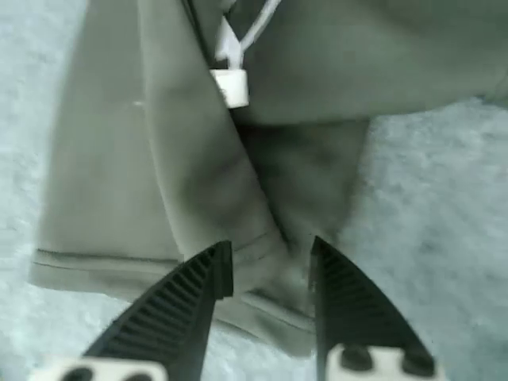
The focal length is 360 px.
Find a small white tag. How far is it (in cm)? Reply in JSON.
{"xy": [232, 81], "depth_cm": 14.1}
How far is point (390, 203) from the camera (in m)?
0.142
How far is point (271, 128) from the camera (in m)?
0.151
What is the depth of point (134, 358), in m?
0.080
